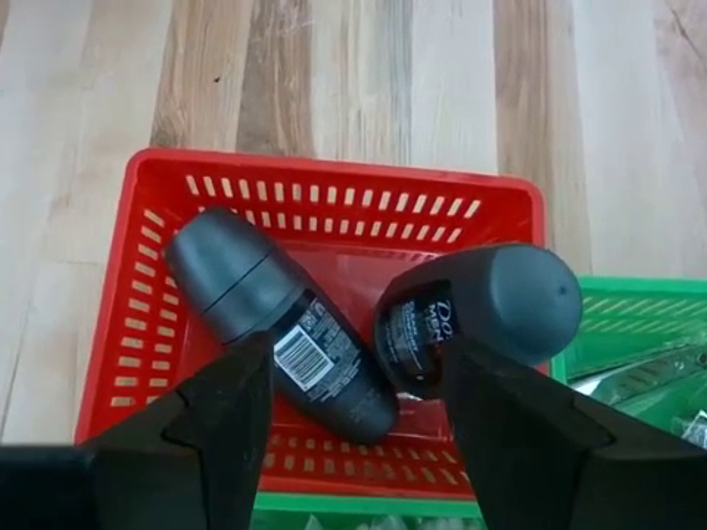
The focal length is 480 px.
**Question:** Camera distance of the surface at (610, 80)? No need to be exact. Tell me briefly.
**Answer:** Seen from the camera, the surface at (610, 80) lies at a depth of 10 inches.

**Question:** Need depth of the surface at (629, 326) from the camera. No need to be exact. Tell me briefly.
**Answer:** The surface at (629, 326) has a depth from the camera of 8 inches.

**Question:** From the camera, how far is the surface at (120, 161)? No need to be exact. Tell me briefly.
**Answer:** The depth of the surface at (120, 161) is 9 inches.

